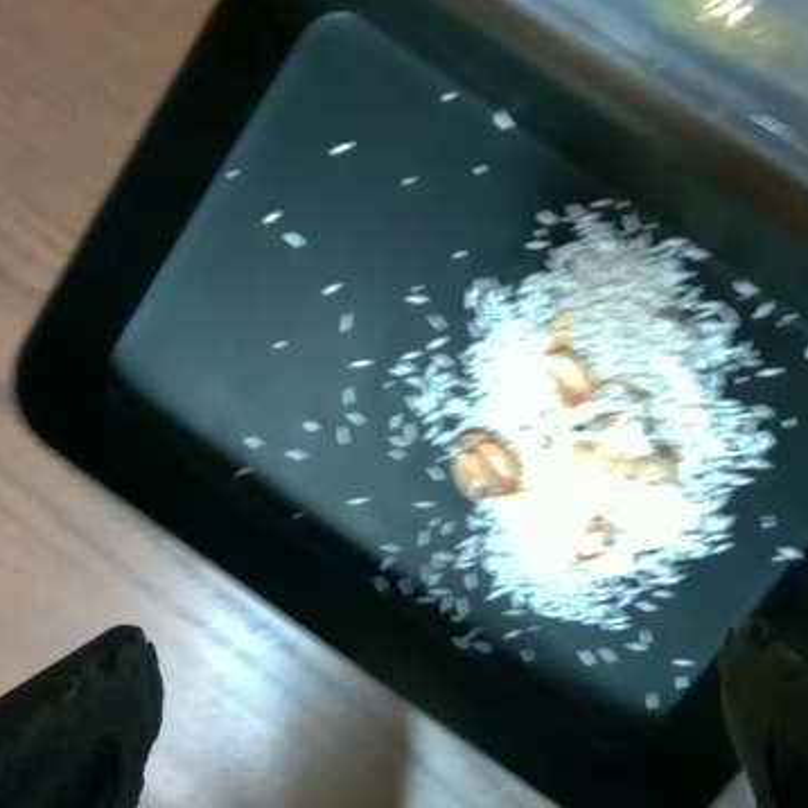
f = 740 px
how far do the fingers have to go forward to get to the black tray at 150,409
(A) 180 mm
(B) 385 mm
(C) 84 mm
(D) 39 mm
(A) 180 mm
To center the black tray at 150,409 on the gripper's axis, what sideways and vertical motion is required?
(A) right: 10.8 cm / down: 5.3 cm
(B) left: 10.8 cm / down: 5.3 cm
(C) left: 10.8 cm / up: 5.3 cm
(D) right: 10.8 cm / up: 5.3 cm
(B) left: 10.8 cm / down: 5.3 cm
